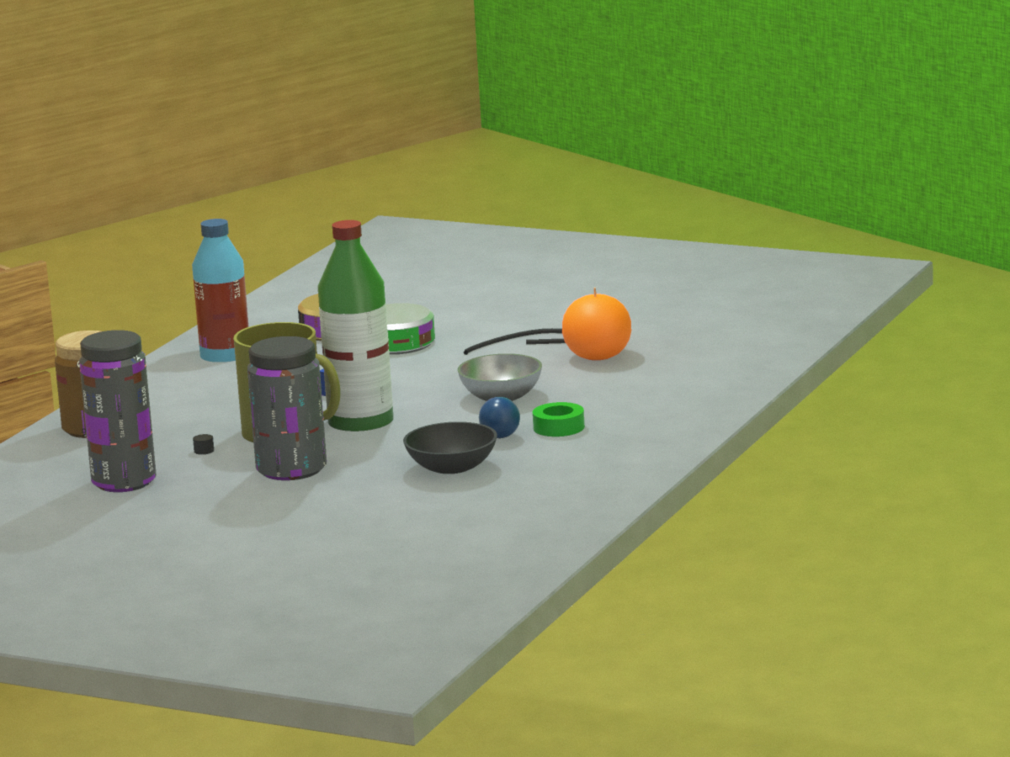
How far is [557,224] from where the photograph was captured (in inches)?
287.17

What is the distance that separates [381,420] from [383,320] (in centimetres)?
10.6

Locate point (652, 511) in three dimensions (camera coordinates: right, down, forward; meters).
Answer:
(0.144, 0.130, 3.504)

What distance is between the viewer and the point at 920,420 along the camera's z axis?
239.35 inches

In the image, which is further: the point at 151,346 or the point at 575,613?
the point at 151,346

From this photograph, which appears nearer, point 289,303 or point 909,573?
point 289,303

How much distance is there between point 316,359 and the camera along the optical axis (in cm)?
362.2

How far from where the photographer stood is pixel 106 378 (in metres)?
3.575

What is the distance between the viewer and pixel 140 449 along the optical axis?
360.8cm

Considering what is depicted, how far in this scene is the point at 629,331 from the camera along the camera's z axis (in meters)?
3.910

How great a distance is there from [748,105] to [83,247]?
138.3 centimetres

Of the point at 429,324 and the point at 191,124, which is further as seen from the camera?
the point at 191,124

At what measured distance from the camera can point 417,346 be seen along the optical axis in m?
3.985

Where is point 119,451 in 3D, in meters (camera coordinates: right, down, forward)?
(-0.385, 0.073, 3.600)

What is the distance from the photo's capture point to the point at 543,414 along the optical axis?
146.24 inches

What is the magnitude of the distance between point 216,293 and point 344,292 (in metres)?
0.303

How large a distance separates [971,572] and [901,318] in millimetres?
1235
